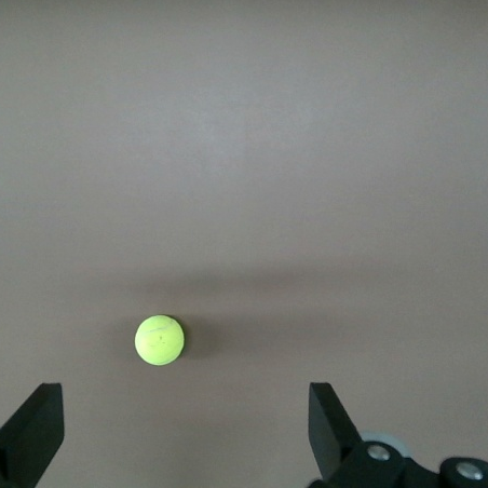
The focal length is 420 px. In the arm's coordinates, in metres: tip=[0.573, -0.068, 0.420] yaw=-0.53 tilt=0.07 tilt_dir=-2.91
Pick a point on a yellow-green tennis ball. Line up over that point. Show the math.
Yellow-green tennis ball: at (159, 341)
Where the gripper would land: (222, 236)
Error right in the picture ≈ -0.079 m
Error up in the picture ≈ -0.122 m
Picture right, in the arm's axes = (cos(yaw), sin(yaw)) = (cos(-0.53), sin(-0.53)) = (0.863, -0.506)
Picture up, in the arm's axes = (-sin(yaw), cos(yaw)) = (0.506, 0.863)
Move = error right × picture right + error up × picture up = -0.079 × (0.863, -0.506) + (-0.122) × (0.506, 0.863) = (-0.130, -0.065) m
New position = tip + move = (0.573, -0.068) + (-0.130, -0.065) = (0.443, -0.133) m
Distance to move = √((-0.130)² + (-0.065)²) = 0.145 m
Lined up already (within 0.02 m)? 0.145 ≥ 0.02, so no
